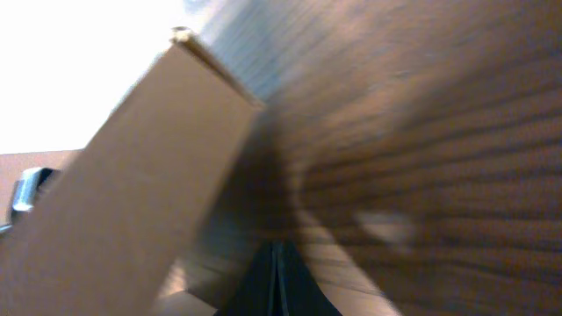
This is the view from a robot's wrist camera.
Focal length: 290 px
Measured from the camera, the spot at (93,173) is 8 cm away.
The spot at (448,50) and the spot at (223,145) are 7 cm apart.
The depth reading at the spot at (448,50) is 7 cm.
